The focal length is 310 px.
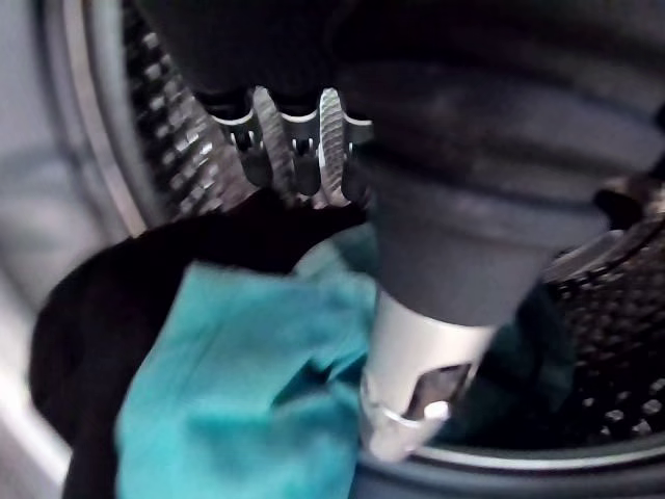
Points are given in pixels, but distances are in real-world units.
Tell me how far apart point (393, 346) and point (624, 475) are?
118mm

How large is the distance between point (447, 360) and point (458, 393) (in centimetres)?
1.3

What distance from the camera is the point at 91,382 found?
0.123 metres

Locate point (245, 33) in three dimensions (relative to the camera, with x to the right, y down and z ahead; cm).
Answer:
(-1.5, -3.5, 4.9)

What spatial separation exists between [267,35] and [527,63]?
37 mm

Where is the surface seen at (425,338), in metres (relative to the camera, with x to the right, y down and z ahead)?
(0.017, 0.016, 0.062)

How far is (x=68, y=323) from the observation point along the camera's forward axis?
0.134 metres

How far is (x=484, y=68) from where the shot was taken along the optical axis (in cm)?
3.8

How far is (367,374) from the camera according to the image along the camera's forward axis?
0.265 feet

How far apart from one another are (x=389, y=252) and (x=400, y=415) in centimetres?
4.4

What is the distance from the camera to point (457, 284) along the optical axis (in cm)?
5.5

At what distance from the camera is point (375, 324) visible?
0.073m

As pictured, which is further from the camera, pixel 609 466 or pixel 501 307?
pixel 609 466

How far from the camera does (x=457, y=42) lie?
0.125 feet

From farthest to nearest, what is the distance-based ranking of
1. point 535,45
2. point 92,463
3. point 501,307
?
point 92,463 > point 501,307 > point 535,45

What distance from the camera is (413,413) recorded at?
7.6 centimetres

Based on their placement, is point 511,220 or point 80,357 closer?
point 511,220

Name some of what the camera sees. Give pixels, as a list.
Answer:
- black cloth (94, 312)
- teal cloth (239, 396)
- perforated drum (176, 155)
